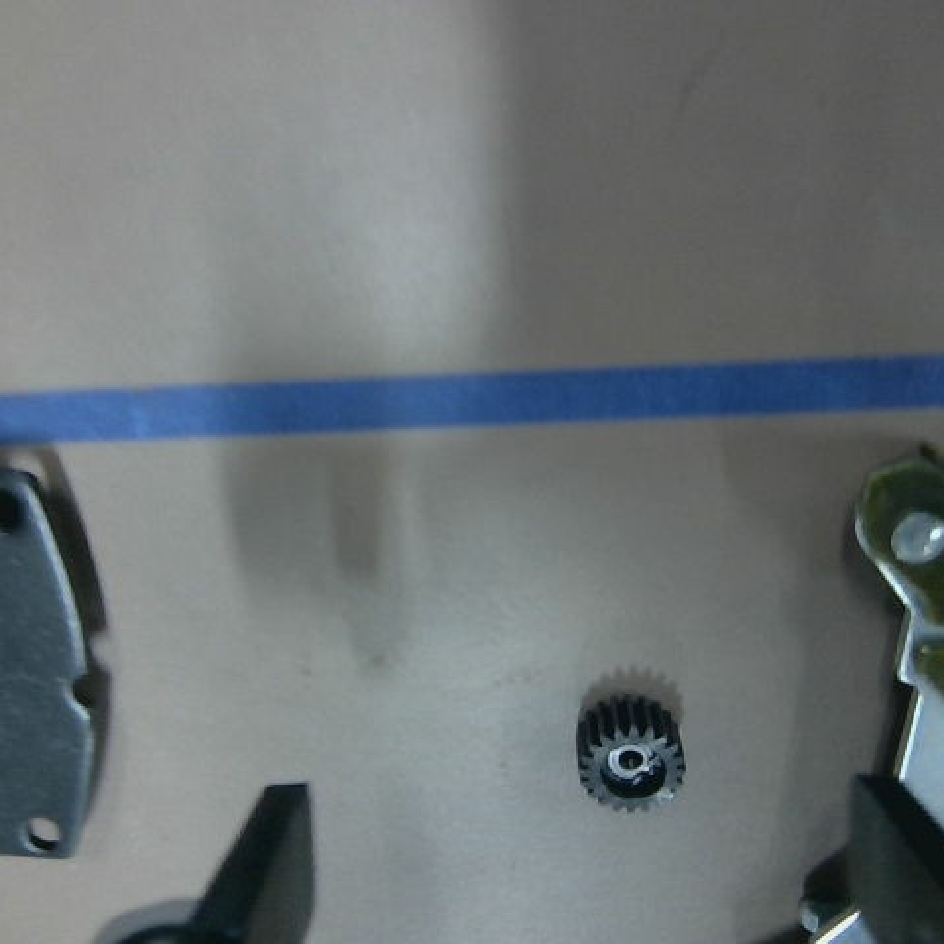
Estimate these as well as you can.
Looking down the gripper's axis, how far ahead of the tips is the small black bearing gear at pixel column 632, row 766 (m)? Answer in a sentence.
Depth-wise, along the approach, the small black bearing gear at pixel column 632, row 766 lies in front of the fingers by 0.024 meters.
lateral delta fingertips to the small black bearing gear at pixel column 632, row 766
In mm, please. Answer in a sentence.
Lining my fingers up with the small black bearing gear at pixel column 632, row 766 takes a sideways move of 13 millimeters to the right.
